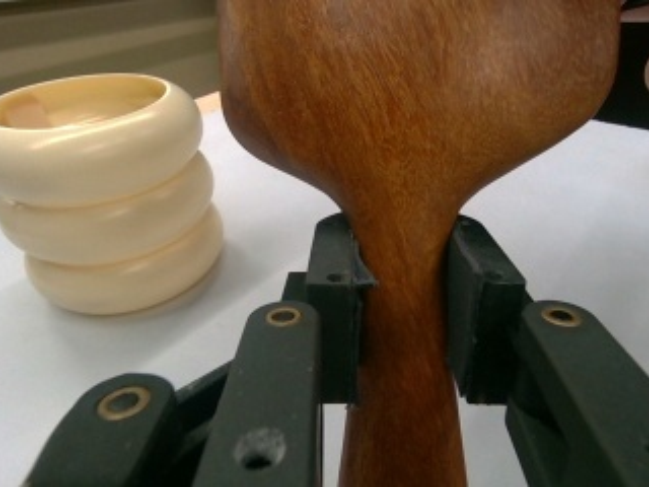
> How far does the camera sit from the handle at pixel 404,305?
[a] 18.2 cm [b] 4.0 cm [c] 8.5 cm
c
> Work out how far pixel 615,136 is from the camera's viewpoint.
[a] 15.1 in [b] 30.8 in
a
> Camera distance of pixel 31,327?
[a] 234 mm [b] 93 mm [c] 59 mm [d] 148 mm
a
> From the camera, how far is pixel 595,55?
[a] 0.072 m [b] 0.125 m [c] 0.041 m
a
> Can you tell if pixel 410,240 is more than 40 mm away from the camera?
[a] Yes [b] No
a
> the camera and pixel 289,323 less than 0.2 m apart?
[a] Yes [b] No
a
